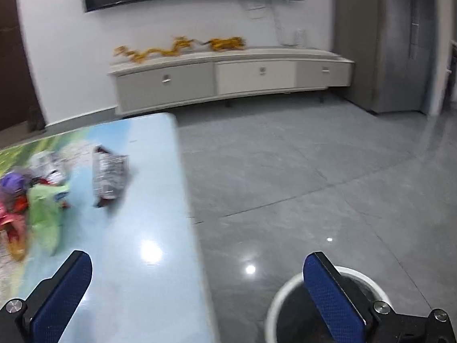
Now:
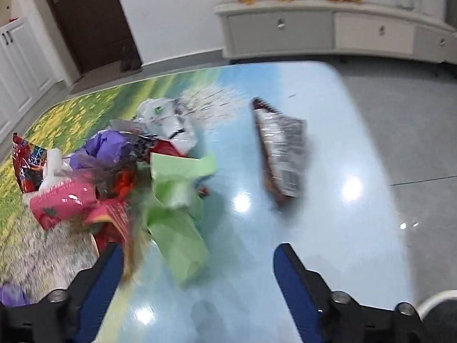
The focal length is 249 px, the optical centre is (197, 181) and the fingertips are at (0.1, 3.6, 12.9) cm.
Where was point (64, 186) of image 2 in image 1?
out of view
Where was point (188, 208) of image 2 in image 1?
[52, 213]
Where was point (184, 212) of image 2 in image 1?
[50, 216]
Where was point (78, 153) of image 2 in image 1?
out of view
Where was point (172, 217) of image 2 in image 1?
[44, 219]
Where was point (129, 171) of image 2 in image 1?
[24, 196]
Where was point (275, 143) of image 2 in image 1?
[101, 170]
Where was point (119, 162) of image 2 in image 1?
[18, 191]
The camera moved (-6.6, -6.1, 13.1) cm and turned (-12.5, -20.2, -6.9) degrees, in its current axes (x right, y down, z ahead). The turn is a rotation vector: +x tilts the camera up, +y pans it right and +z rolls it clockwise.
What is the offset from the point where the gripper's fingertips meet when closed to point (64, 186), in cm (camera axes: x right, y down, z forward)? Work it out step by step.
Match in image 1: out of view, so can't triangulate
Depth by eye ~ 19.7 cm
Right of the camera ~ -11.7 cm
Down from the camera ~ 0.4 cm
Offset = (right, down, depth) - fingertips = (-11.7, 0.4, 19.7) - (0.1, 3.6, 12.9) = (-11.8, -3.2, 6.8) cm
Would the fingertips close on that exact spot? no
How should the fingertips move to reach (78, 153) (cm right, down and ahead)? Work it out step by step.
Match in image 1: out of view, so can't triangulate
Depth by eye ~ 21.5 cm
Right of the camera ~ -11.3 cm
Down from the camera ~ -2.7 cm
Offset = (right, down, depth) - fingertips = (-11.3, -2.7, 21.5) - (0.1, 3.6, 12.9) = (-11.4, -6.3, 8.6) cm
Would the fingertips close on that exact spot? no
